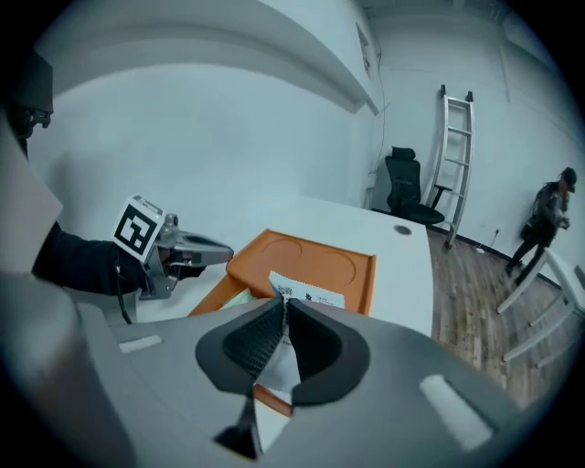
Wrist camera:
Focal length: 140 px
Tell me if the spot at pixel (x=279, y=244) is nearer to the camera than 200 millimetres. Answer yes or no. No.
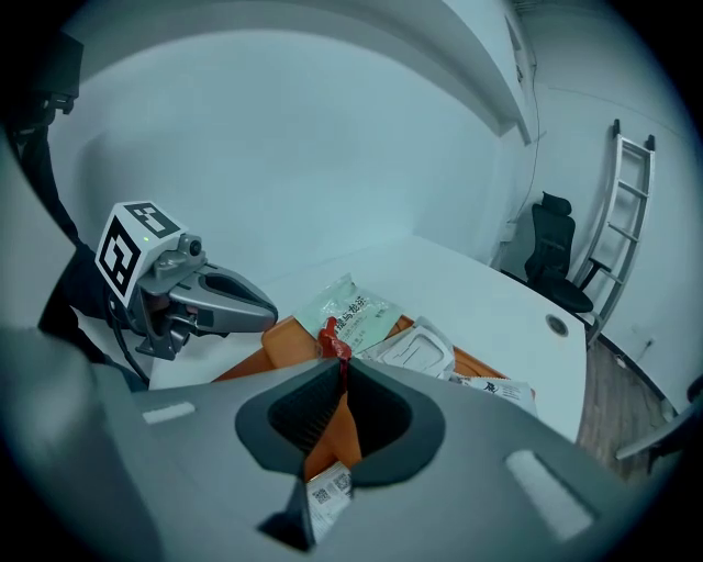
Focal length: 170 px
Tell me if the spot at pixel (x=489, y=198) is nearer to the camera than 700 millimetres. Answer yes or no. No.
